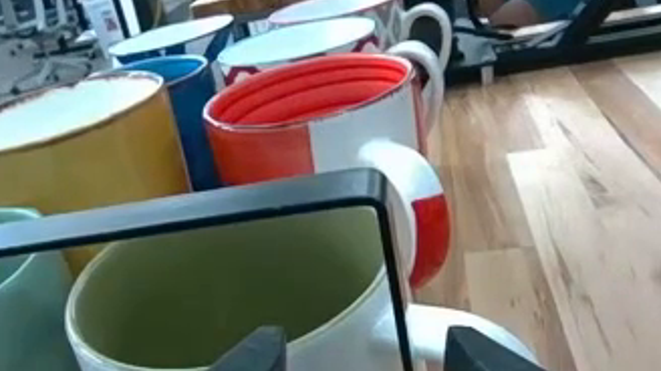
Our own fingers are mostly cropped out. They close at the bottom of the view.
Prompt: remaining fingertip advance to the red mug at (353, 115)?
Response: ~12.8 cm

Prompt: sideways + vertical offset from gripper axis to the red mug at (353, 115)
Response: right by 0.3 cm, up by 2.0 cm

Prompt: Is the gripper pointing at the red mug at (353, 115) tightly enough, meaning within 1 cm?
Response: no

